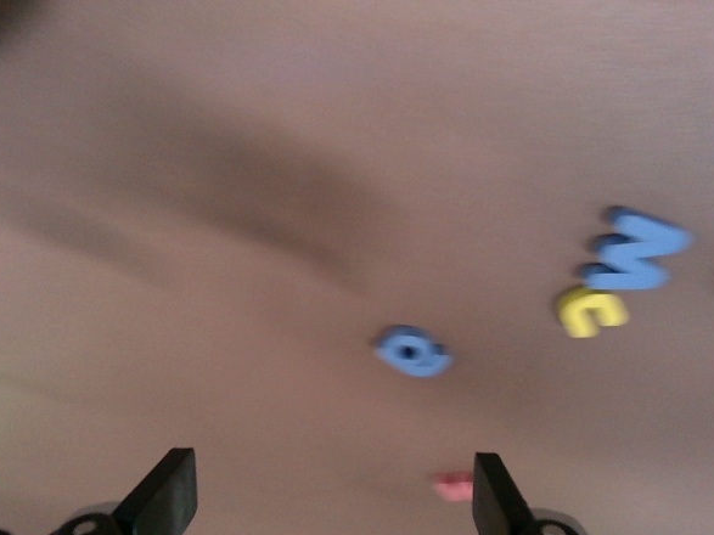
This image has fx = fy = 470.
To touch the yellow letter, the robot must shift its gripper 11.3 centimetres right, 5.4 centimetres up and 6.3 centimetres forward.
